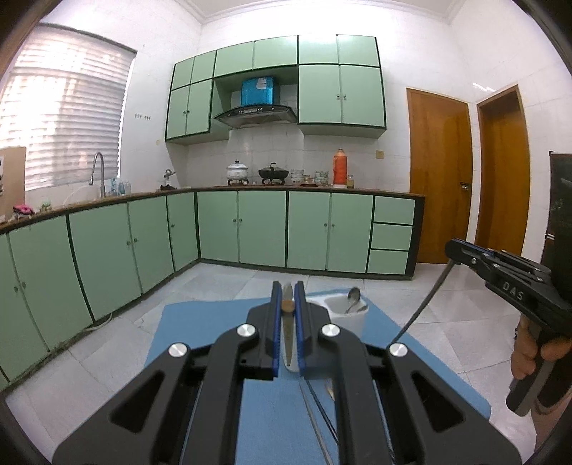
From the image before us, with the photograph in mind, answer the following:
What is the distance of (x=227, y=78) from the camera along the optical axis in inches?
73.77

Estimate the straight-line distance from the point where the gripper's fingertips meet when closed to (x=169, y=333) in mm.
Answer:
447

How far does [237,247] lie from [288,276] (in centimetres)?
56.9

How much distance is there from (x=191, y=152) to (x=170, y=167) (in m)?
0.408

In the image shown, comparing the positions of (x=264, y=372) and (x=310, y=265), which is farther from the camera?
(x=310, y=265)

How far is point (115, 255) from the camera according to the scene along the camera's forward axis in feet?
3.718

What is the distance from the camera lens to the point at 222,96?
2083 millimetres

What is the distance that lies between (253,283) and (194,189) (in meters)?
1.103

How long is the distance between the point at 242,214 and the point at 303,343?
199.6 cm

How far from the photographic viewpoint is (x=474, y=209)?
6.379 feet

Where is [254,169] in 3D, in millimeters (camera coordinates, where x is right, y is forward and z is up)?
(-388, 2448, 759)

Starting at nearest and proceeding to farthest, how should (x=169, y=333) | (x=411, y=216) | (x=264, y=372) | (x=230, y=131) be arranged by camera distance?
(x=264, y=372) < (x=169, y=333) < (x=411, y=216) < (x=230, y=131)

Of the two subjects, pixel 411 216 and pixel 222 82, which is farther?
pixel 222 82

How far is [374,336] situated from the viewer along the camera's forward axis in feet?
1.462

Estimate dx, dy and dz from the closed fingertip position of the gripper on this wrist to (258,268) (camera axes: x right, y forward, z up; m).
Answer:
(-0.286, 1.996, -0.289)

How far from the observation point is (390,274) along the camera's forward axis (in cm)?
184.2

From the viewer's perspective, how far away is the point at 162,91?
6.090ft

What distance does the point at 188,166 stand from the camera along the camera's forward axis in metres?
2.613

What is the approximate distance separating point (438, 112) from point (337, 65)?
52.12 inches

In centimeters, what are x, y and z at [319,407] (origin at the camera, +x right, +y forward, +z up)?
(5.0, 26.8, -27.2)

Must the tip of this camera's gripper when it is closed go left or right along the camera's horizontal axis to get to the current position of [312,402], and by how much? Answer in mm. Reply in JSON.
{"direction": "right", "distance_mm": 41}

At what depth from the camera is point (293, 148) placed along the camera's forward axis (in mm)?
2303

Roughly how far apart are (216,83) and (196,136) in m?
0.657

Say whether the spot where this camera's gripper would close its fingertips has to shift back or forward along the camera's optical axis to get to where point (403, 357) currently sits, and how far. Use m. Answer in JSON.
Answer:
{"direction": "back", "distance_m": 0.072}

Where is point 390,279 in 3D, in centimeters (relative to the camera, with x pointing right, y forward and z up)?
(94.8, 185.6, -40.2)

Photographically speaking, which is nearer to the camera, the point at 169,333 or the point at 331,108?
the point at 169,333

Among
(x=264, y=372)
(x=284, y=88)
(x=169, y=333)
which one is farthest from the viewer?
(x=284, y=88)
